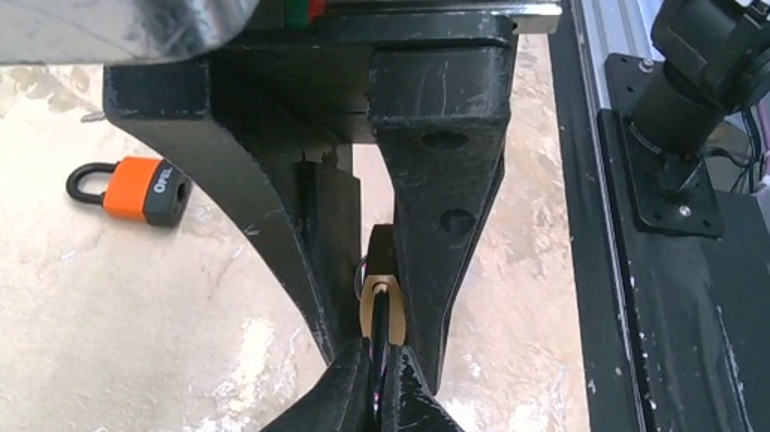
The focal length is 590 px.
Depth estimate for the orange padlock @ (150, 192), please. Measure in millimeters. approximately 352 mm
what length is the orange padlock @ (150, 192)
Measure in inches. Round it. approximately 3 in
